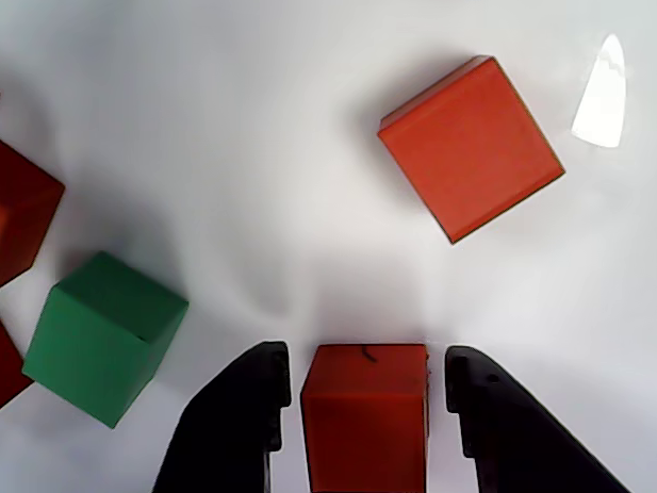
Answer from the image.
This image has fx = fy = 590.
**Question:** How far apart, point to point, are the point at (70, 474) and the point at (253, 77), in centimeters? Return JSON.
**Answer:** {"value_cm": 10.9}

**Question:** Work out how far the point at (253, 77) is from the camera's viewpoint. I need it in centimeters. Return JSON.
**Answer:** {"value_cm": 10.2}

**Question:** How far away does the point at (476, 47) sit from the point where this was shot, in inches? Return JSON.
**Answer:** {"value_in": 3.8}

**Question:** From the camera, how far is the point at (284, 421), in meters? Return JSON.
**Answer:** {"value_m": 0.118}

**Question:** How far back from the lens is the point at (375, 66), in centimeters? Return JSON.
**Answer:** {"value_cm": 9.9}

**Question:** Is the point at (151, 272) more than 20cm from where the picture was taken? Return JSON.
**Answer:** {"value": false}

